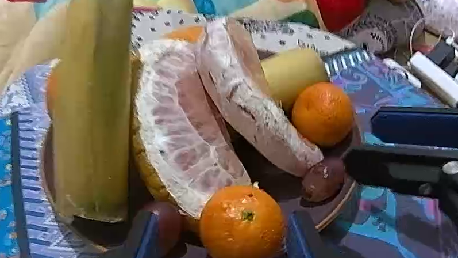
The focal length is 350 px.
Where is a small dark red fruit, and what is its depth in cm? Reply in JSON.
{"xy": [322, 175], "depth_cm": 17.0}
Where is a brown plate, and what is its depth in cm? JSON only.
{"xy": [109, 235], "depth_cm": 15.3}
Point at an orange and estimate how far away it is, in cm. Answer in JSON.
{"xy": [322, 114], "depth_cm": 19.3}
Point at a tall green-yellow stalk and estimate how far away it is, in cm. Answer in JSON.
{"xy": [92, 105], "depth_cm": 14.2}
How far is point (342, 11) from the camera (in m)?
0.582
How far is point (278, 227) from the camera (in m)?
0.132
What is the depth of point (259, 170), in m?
0.192
